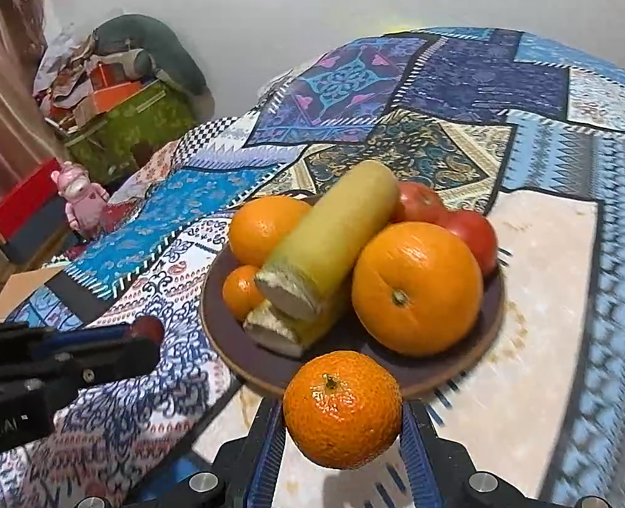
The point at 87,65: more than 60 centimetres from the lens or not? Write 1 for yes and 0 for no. 1
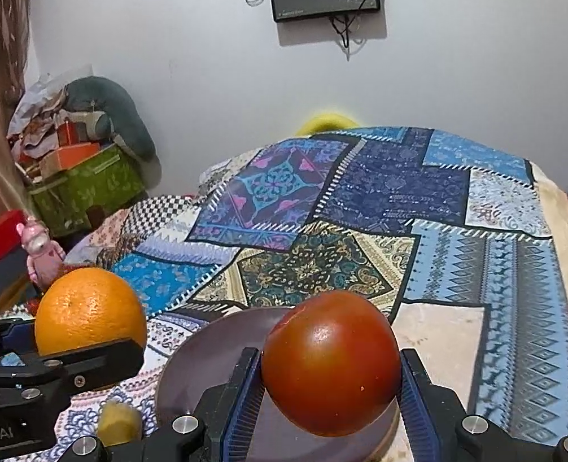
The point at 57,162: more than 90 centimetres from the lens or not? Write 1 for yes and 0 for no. 1
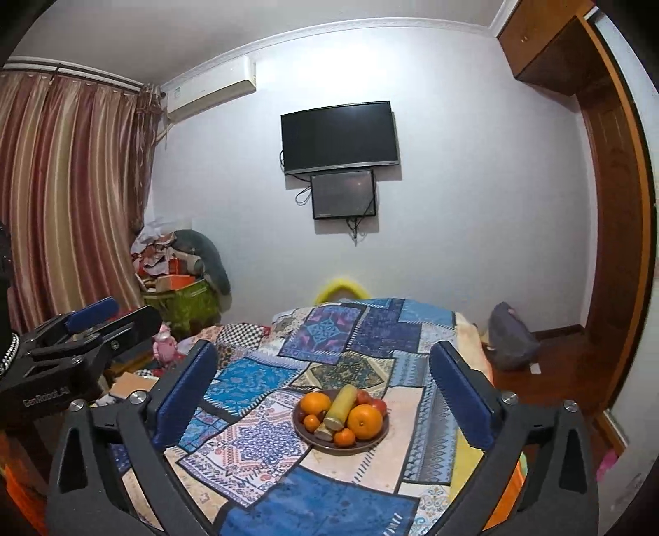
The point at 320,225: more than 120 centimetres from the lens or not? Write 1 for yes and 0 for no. 1
